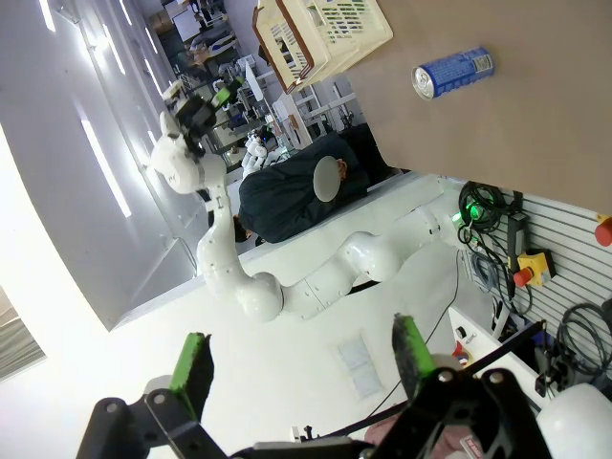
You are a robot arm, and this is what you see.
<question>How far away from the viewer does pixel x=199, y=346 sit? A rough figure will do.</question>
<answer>12 centimeters</answer>
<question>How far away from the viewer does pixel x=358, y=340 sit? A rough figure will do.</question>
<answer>172 centimeters</answer>
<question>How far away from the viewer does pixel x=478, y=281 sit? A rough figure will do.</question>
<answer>112 centimeters</answer>
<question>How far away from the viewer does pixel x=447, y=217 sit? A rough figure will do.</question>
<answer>92 centimeters</answer>
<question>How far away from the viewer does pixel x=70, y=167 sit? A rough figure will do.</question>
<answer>230 centimeters</answer>
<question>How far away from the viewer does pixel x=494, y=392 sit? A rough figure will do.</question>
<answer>9 centimeters</answer>
